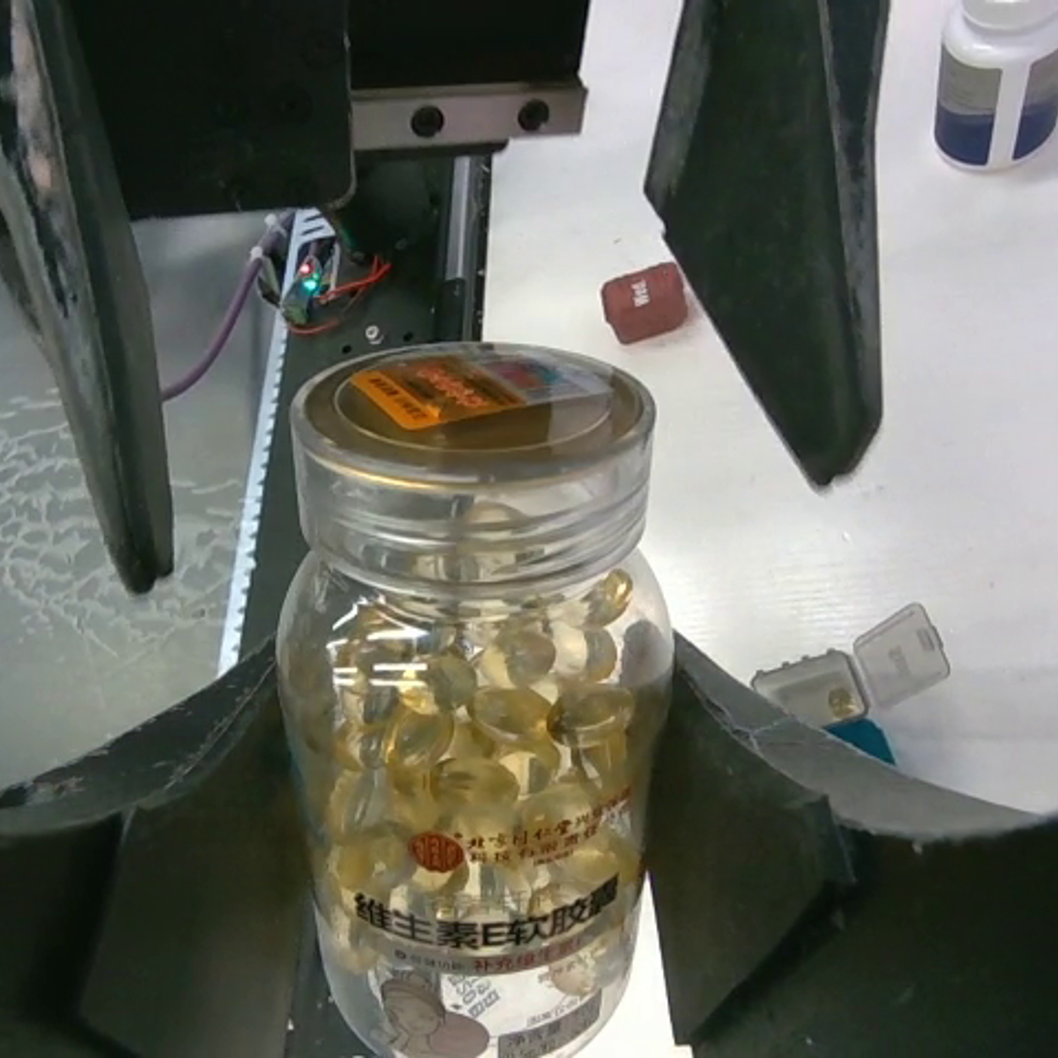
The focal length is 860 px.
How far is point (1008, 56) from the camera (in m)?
0.344
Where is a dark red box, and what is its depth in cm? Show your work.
Pixel: (644, 303)
Opposite edges: (635, 271), (655, 336)
Span in pixels = sqrt((655 - 635)^2 + (336 - 271)^2) = 68 px
True span: about 3.3 cm
Depth = focal length * true span / span in pixels = 860 * 3.3 / 68 = 41.7 cm
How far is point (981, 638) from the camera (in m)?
0.329
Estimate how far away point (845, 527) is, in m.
0.364
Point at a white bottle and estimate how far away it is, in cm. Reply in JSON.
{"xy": [1006, 78], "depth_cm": 35.1}
